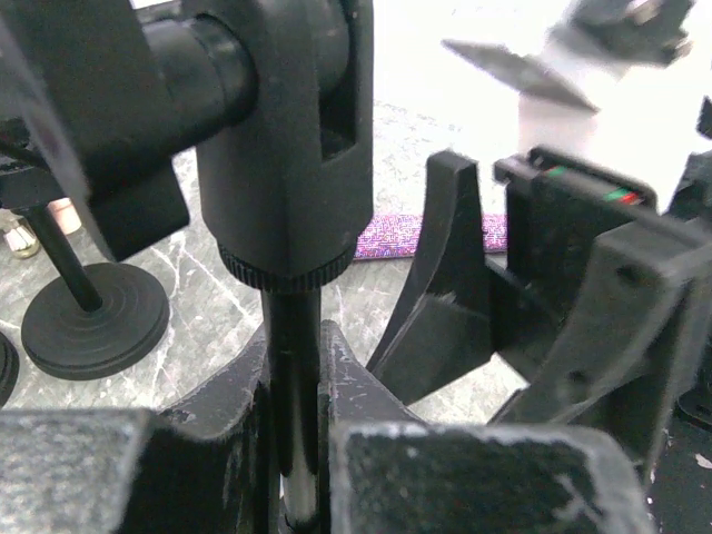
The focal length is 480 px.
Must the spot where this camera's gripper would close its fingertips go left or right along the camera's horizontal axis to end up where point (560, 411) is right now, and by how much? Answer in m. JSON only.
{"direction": "right", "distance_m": 0.073}

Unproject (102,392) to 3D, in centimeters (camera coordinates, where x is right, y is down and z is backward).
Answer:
(-18.8, 9.3, -34.2)

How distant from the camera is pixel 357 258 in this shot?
1.466ft

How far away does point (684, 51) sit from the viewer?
0.429 feet

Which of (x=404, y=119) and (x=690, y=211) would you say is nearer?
(x=690, y=211)

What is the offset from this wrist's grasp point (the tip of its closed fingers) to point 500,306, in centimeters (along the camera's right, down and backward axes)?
(7.6, -0.2, -5.7)

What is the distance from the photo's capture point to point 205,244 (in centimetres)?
46.0

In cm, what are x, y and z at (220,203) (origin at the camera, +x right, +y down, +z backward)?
(-2.4, -1.1, -8.2)

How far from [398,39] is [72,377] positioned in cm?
58.9

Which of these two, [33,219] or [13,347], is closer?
[33,219]

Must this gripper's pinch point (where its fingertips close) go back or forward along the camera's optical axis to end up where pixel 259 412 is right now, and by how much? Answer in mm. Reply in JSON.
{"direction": "back", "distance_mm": 71}

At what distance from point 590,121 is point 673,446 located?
31.9 centimetres

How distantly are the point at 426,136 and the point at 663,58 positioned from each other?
51.5 centimetres

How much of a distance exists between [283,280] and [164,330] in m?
0.335

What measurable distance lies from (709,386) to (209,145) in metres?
0.445

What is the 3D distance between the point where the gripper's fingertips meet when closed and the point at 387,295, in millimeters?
290

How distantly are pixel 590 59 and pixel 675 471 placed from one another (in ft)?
1.095

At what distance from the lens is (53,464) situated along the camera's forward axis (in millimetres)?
32

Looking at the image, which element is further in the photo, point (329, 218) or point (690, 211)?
point (690, 211)

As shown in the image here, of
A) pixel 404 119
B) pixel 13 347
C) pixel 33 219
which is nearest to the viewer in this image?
pixel 33 219

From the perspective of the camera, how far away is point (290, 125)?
7.0cm

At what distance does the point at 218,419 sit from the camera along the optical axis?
0.072 metres

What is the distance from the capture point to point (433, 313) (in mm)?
196

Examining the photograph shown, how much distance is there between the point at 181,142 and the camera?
0.063 meters

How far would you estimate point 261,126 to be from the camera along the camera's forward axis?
0.070m

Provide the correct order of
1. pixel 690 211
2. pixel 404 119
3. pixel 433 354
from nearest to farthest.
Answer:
pixel 690 211 → pixel 433 354 → pixel 404 119

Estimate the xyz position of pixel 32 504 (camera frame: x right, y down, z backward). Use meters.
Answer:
(-0.021, 0.016, -0.030)
